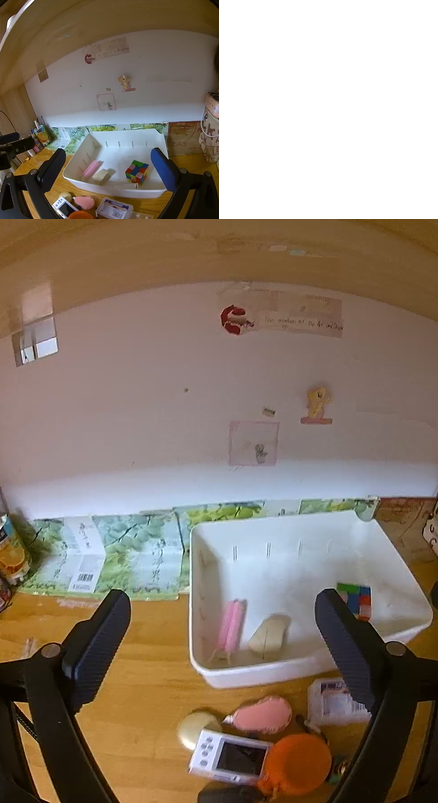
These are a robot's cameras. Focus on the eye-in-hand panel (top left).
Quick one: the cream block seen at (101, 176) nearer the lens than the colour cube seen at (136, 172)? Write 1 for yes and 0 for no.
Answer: 0
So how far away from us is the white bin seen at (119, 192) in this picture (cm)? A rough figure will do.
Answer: The camera is 20 centimeters from the white bin seen at (119, 192).
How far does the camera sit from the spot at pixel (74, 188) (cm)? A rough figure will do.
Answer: It's roughly 28 centimeters from the lens.
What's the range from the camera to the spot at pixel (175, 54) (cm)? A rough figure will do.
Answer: It's roughly 25 centimeters from the lens.
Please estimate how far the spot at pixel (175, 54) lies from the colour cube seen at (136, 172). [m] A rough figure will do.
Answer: ~0.38 meters
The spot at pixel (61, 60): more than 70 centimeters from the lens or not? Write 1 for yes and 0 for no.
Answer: 0
